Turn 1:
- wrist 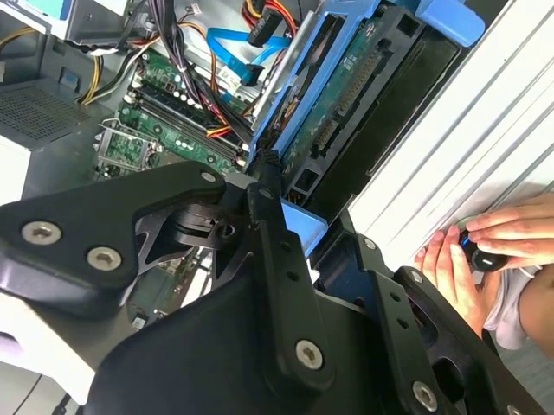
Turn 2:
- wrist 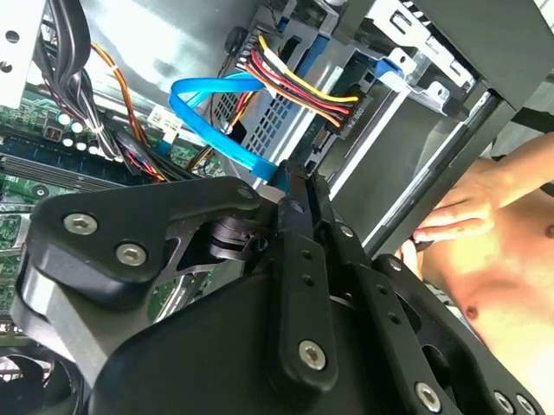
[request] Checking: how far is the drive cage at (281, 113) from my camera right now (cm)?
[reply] 20.1
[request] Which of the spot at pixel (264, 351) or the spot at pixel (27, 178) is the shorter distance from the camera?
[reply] spot at pixel (264, 351)
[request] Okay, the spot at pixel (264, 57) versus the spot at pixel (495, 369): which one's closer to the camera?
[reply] spot at pixel (495, 369)
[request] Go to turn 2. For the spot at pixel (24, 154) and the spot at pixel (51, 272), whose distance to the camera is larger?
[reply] spot at pixel (24, 154)
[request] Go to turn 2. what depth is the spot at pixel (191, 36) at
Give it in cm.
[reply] 26.8
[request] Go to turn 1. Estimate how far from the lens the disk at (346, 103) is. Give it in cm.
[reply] 11.5
